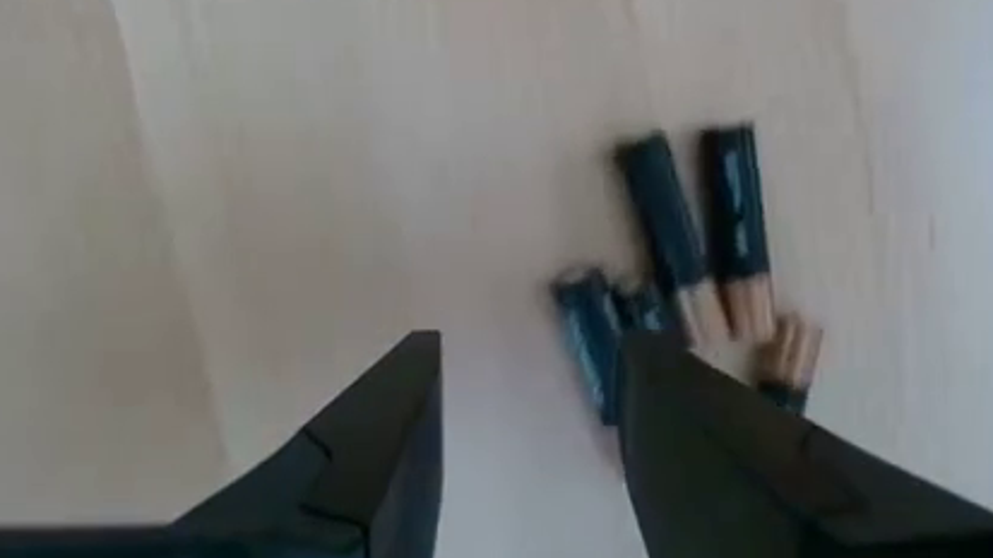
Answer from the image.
Relative to where the hand is now, is the dark battery seen at [580, 289] left or right?
=> Right.
How far forward until the jaws are level with the dark battery seen at [580, 289]?
=> Around 1.6 inches.
